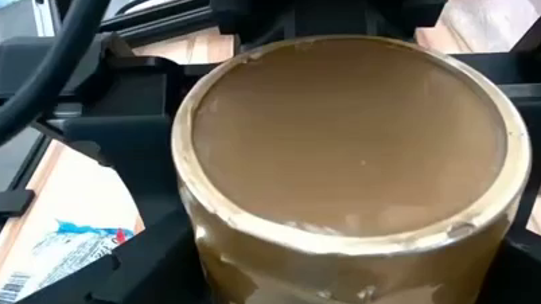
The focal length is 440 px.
Give the depth of the surface at 291,28 relative to the camera.
A: 112 mm B: 532 mm C: 244 mm
Answer: A
I need to know which is nearer the camera, the surface at 89,148 or the surface at 443,178.
A: the surface at 443,178 B: the surface at 89,148
Answer: A
Which is nearer in depth, the surface at 326,292 or the surface at 171,50?
A: the surface at 326,292 B: the surface at 171,50
Answer: A
What's the depth of the surface at 150,233 in this frame?
A: 86 mm B: 281 mm C: 156 mm
Answer: A
Where along the depth axis is the surface at 178,301, counting from the camera?
A: 39 mm B: 80 mm C: 166 mm D: 344 mm
Answer: B
